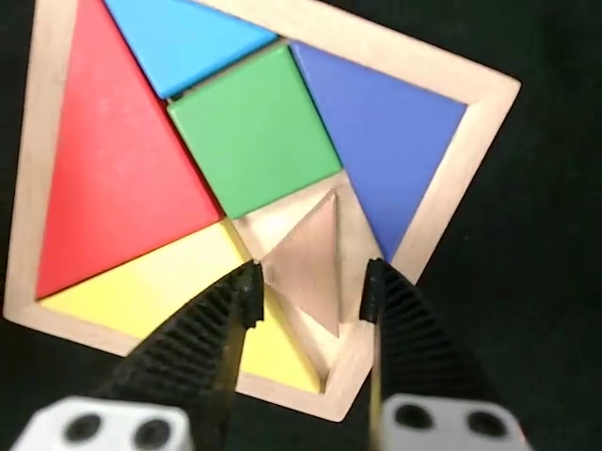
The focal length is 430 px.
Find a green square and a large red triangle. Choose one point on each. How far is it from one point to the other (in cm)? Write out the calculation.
Green square: pixel (255, 132), depth ≈ 11.5 cm
Large red triangle: pixel (123, 179), depth ≈ 12.2 cm
Offset in the image plane ≈ 4.0 cm
Depth offset = 12.2 - 11.5 = 0.7 cm
Straight-line distance = √(offset in the image plane² + depth offset²) = √(4.0² + 0.7²) = 4.1 cm
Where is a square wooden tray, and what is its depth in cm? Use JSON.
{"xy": [33, 188], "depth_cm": 12.6}
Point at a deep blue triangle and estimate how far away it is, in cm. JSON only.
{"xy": [395, 141], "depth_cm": 11.7}
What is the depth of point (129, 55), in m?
0.111
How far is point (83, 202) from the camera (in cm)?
12.6
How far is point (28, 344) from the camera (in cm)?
15.3
